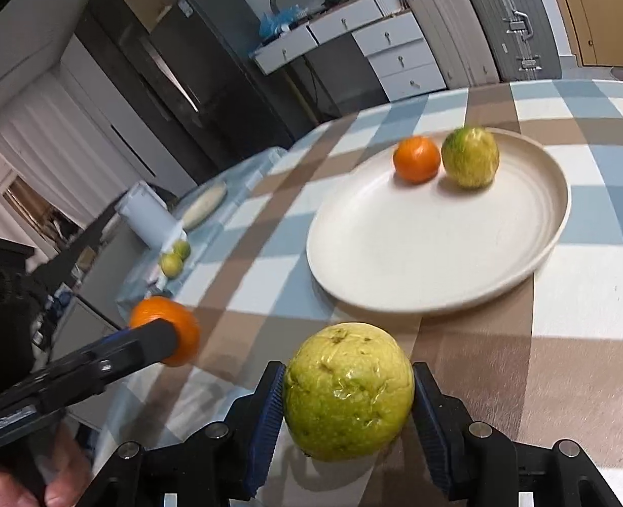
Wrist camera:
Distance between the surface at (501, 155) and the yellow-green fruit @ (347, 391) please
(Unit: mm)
About 236mm.
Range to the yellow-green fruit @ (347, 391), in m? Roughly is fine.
About 0.08m.
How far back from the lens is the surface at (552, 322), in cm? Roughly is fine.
About 12cm.
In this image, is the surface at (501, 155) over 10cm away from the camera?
Yes.
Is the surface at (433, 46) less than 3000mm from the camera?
Yes.
